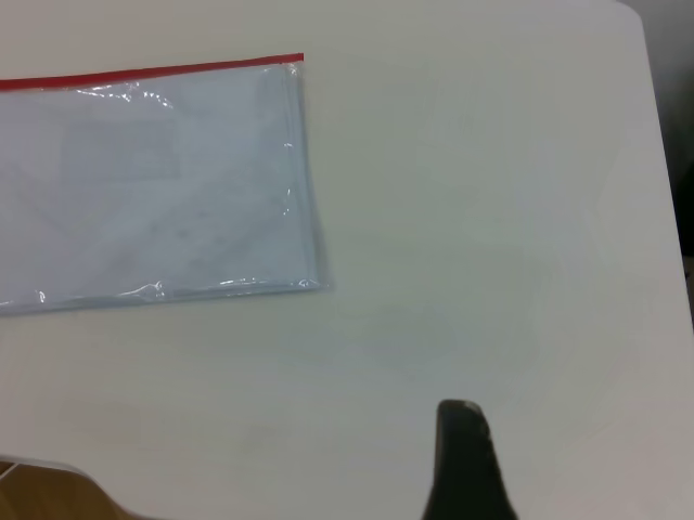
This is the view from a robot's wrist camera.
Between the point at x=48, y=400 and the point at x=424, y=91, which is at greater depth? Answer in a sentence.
The point at x=424, y=91 is more distant.
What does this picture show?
A flat, clear plastic pouch with a red strip along its top edge lies on a pale table, with a dark gripper finger at the bottom and part of a brown object in the lower left corner.
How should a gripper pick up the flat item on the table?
Gently pinch it by an edge.
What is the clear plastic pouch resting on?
It is lying on the pale table.
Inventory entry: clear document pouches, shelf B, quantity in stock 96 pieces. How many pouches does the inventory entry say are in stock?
96 pieces
